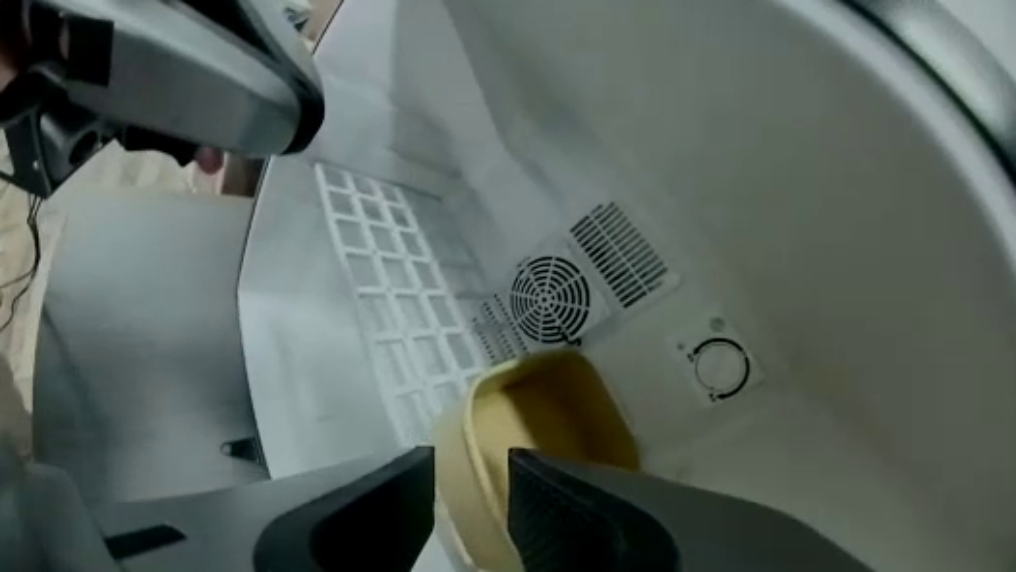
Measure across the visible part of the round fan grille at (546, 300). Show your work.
Real span ≈ 7.9 cm
Edges: (508, 300), (590, 300)
Apparent span = 590 − 508 = 82 px
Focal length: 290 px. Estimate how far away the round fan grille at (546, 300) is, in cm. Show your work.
Depth = focal length × real span / apparent span = 290 × 7.9 / 82 = 27.9 cm
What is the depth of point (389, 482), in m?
0.076
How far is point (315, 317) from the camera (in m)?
0.376
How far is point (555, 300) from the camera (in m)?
0.256
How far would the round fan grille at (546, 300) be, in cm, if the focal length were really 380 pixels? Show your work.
Depth = focal length × real span / apparent span = 380 × 7.9 / 82 = 36.6 cm
